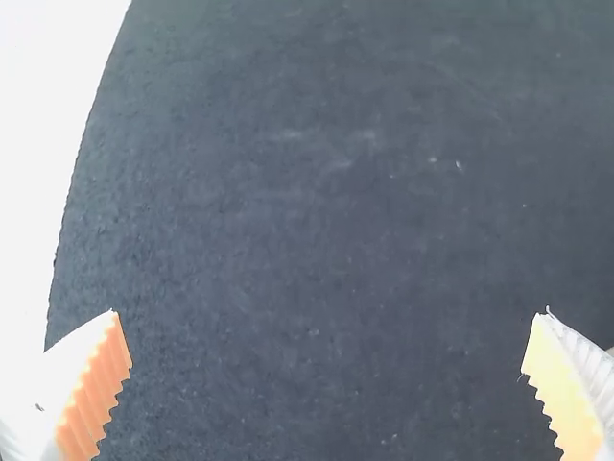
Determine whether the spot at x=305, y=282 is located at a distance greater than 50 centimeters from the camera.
No
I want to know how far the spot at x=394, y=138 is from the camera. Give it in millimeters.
The estimated depth of the spot at x=394, y=138 from the camera is 401 millimeters.
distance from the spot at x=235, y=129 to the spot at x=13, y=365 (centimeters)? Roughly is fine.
The distance of the spot at x=235, y=129 from the spot at x=13, y=365 is about 26 centimeters.
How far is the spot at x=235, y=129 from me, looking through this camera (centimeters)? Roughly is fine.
Seen from the camera, the spot at x=235, y=129 lies at a depth of 40 centimeters.
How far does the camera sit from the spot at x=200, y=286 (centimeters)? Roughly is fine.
The spot at x=200, y=286 lies at roughly 35 centimeters from the camera.
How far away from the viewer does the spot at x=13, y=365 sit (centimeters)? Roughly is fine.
The distance between the lens and the spot at x=13, y=365 is 33 centimeters.
